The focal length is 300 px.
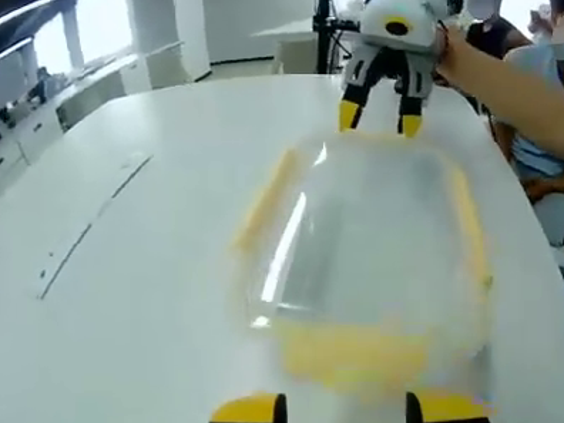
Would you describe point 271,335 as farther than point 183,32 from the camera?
No

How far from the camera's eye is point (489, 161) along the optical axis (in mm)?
358

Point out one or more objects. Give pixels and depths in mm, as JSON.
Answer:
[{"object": "storage box", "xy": [371, 249], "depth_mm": 256}, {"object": "table", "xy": [93, 328], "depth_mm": 231}]

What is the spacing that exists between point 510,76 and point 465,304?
0.30 meters

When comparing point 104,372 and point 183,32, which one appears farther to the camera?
point 183,32

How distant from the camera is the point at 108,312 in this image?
242mm

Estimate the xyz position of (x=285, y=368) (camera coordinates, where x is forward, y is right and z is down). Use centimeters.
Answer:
(18.5, -0.1, 10.5)

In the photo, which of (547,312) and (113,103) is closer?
(547,312)

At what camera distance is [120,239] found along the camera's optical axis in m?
0.32

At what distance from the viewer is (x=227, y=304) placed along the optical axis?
0.765 ft

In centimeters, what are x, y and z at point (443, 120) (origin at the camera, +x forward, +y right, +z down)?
(47.4, 28.3, -17.7)

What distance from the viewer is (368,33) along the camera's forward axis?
0.884ft

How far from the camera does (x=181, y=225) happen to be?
32.0 centimetres

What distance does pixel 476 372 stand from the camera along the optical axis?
0.15m

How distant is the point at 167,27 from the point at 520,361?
464.2 cm

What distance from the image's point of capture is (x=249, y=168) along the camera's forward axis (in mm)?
389

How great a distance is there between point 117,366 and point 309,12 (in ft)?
15.12

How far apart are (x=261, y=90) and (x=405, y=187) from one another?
47.2cm
